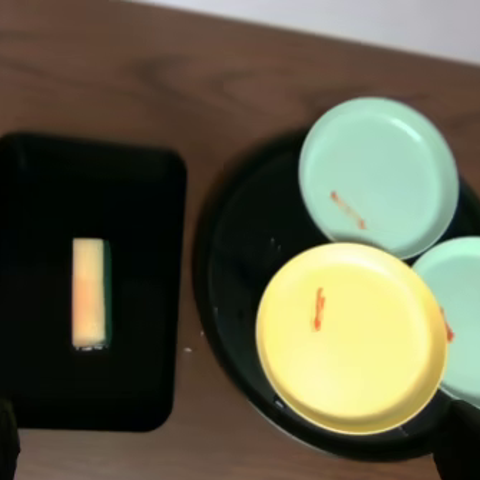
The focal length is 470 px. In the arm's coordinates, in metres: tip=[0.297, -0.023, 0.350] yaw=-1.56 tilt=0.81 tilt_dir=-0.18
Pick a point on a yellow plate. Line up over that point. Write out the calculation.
Yellow plate: at (348, 323)
Spot straight below the gripper: (150, 419)
Offset right in the image ~ 0.190 m
Offset up in the image ~ 0.093 m
Image right, in the arm's axes = (cos(yaw), sin(yaw)) = (cos(-1.56), sin(-1.56)) = (0.011, -1.000)
Image up, in the arm's axes = (-sin(yaw), cos(yaw)) = (1.000, 0.011)
Move = offset right * image right + offset up * image up = 0.190 * (0.011, -1.000) + 0.093 * (1.000, 0.011) = (0.095, -0.189) m
New position = tip + move = (0.297, -0.023) + (0.095, -0.189) = (0.392, -0.212) m
Distance to move = sqrt(0.095**2 + (-0.189)**2) = 0.212 m
Lined up already (within 0.02 m)? 0.212 >= 0.02, so no
